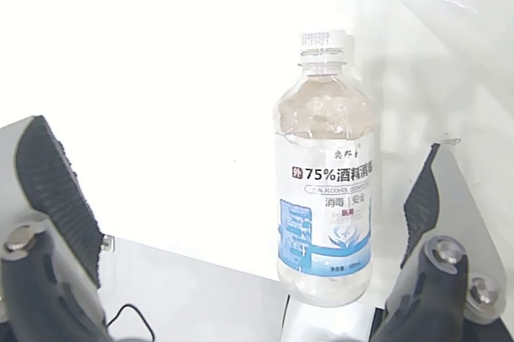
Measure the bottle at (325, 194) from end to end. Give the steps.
Real span ~ 17.5 cm
Edge pixels: (325, 31), (325, 306)
Apparent span = 306 - 31 = 275 px
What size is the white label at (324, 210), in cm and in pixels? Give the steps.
Real span ~ 8.8 cm
Edge pixels: (324, 139), (324, 276)
Apparent span = 276 - 139 = 137 px
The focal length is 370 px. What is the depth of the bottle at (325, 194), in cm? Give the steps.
Distance from the camera = focal length * real span / apparent span = 370 * 17.5 / 275 = 23.5 cm
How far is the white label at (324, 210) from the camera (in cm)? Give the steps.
Distance from the camera = focal length * real span / apparent span = 370 * 8.8 / 137 = 23.8 cm
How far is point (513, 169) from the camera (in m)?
0.247
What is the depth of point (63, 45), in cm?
32.4
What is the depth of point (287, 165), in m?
0.231
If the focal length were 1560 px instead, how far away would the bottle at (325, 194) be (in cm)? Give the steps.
Distance from the camera = focal length * real span / apparent span = 1560 * 17.5 / 275 = 99.3 cm
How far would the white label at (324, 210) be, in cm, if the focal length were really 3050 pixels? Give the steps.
Distance from the camera = focal length * real span / apparent span = 3050 * 8.8 / 137 = 195.9 cm
